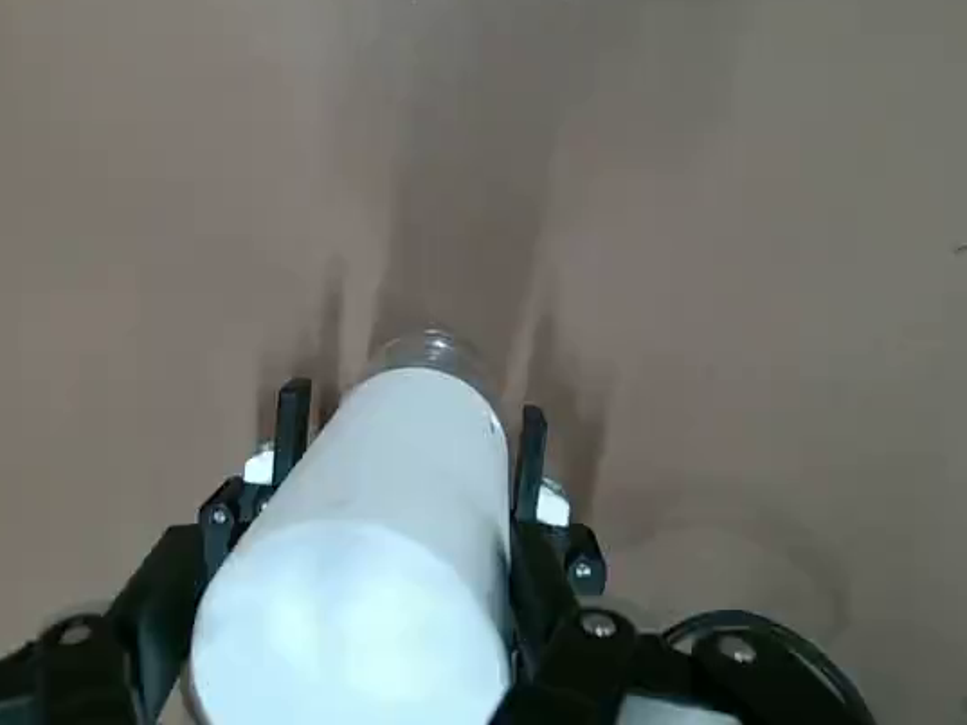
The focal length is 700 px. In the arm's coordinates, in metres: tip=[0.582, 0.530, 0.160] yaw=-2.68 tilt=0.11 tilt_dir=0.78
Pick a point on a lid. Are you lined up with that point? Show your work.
Lid: pixel (359, 565)
Spot straight below the gripper: (360, 540)
Gap right in the image ≈ 0.007 m
Gap up in the image ≈ 0.016 m, after correcting for the viewing angle (in raw pixels, the point is below the landing spot)
Image right, in the arm's axes = (cos(yaw), sin(yaw)) = (cos(-2.68), sin(-2.68)) = (-0.895, -0.445)
Image up, in the arm's axes = (-sin(yaw), cos(yaw)) = (0.445, -0.895)
Move = gap right * image right + gap up * image up = 0.007 * (-0.895, -0.445) + 0.016 * (0.445, -0.895) = (0.001, -0.017) m
Goal = tip + move = (0.582, 0.530) + (0.001, -0.017) = (0.583, 0.513) m
Length of the move = sqrt(0.001^2 + (-0.017)^2) = 0.017 m
Lined up (within 0.02 m)? 0.017 < 0.02, so yes
